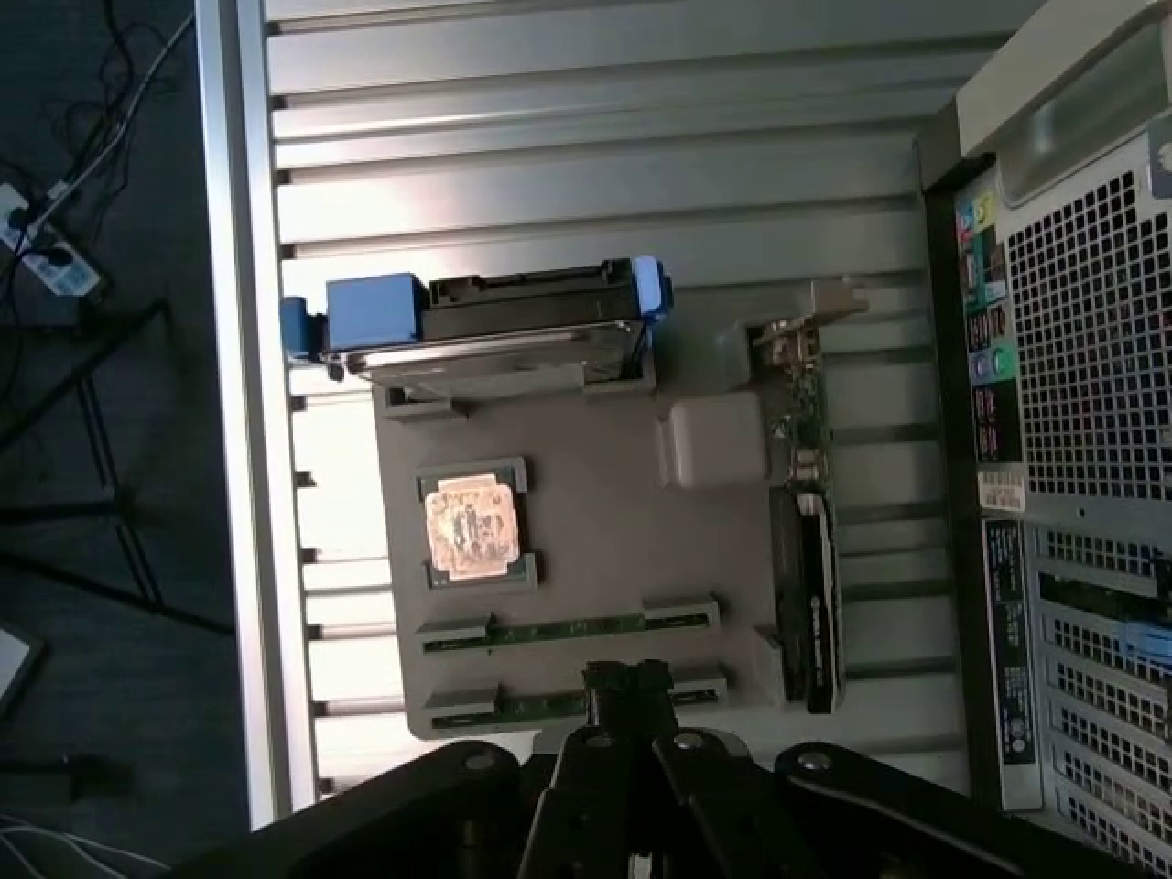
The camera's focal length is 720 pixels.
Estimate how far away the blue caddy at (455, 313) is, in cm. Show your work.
Actual size ≈ 11.4 cm
Edge pixels: (282, 333), (671, 290)
Size in pixels = √((671 - 282)² + (333 - 290)²) = 391 px
Distance = focal length · actual size / size in pixels = 720 · 11.4 / 391 = 21.0 cm
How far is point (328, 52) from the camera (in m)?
0.379
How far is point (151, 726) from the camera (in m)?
1.211
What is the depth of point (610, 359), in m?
0.265
